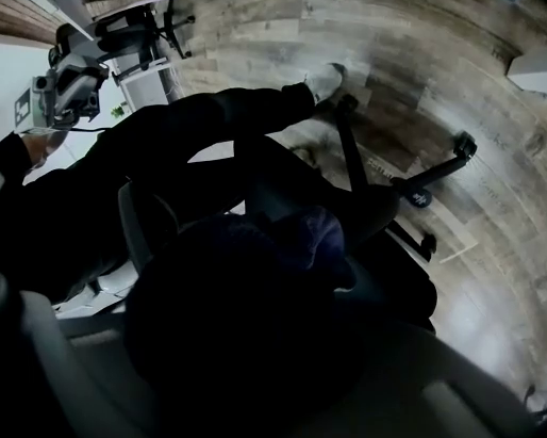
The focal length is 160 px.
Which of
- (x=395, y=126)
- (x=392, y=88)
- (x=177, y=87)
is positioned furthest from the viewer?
(x=177, y=87)

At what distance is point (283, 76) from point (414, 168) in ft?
2.14

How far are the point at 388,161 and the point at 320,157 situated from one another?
31.3cm

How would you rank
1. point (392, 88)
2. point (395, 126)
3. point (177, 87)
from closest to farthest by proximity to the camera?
point (392, 88) < point (395, 126) < point (177, 87)

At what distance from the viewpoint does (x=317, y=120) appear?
609 millimetres

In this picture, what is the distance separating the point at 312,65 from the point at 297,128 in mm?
297

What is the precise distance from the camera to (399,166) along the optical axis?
46.5cm

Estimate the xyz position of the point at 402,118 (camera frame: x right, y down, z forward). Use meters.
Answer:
(0.398, -0.299, 0.366)

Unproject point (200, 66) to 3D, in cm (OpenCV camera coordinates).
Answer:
(-61.3, -129.8, 97.4)

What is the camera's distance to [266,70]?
61.3 centimetres

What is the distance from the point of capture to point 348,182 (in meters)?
0.69

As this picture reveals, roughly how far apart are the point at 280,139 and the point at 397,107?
61.7 cm

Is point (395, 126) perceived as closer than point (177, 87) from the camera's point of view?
Yes

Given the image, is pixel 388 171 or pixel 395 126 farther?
pixel 388 171

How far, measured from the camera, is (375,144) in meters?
0.49

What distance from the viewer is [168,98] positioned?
203.4 cm

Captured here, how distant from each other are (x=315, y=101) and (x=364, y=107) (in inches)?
7.00

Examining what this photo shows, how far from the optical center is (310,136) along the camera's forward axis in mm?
696

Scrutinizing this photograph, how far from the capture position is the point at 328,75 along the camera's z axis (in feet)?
1.37

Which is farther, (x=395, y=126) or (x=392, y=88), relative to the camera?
(x=395, y=126)

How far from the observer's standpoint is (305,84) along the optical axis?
47.3 cm

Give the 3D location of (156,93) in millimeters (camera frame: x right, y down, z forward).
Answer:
(-1855, -2003, 1801)

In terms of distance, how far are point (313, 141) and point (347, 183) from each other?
253 mm
